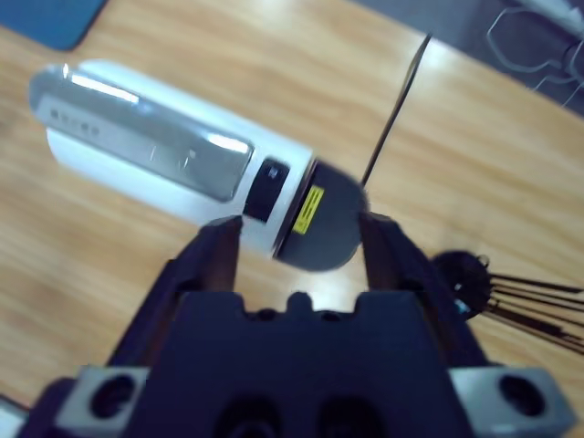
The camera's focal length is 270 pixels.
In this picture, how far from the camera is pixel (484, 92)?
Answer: roughly 435 millimetres
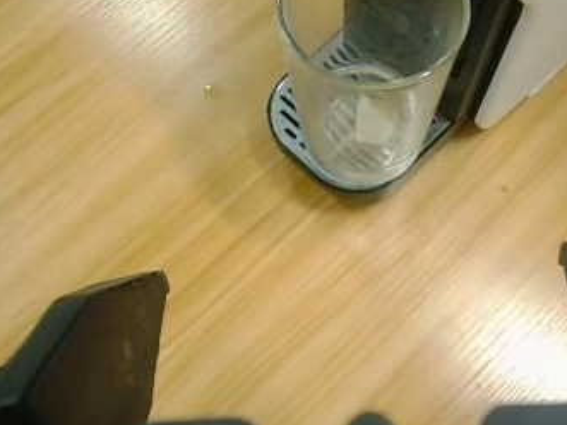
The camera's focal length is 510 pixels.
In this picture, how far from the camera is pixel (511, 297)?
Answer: roughly 262 millimetres
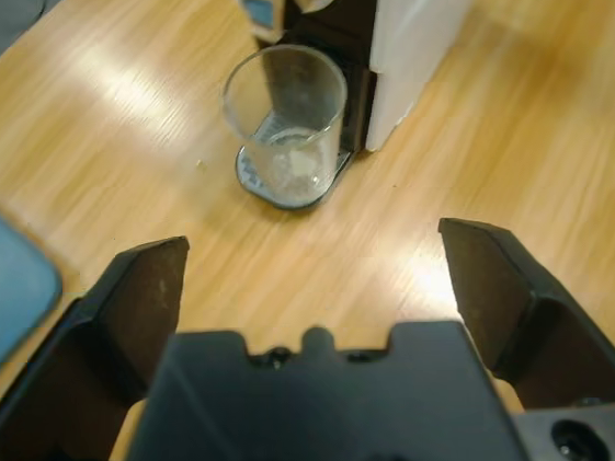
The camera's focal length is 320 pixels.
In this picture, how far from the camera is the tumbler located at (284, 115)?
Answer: roughly 285 millimetres
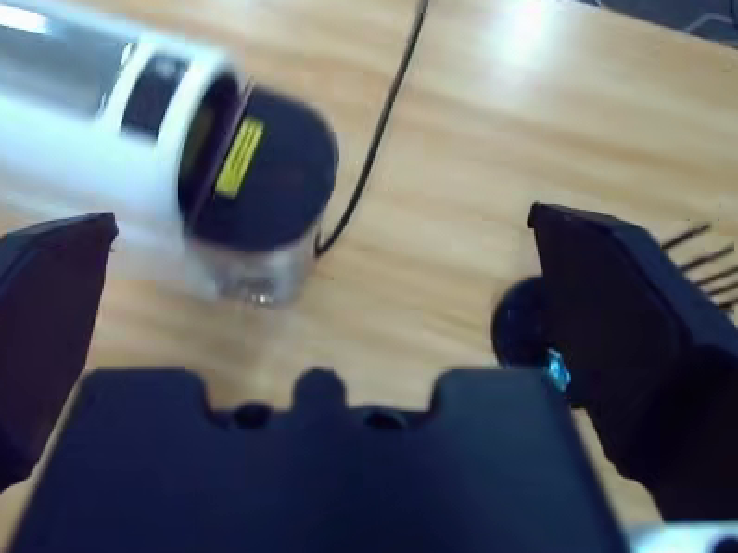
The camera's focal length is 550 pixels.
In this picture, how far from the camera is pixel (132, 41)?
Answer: roughly 265 millimetres
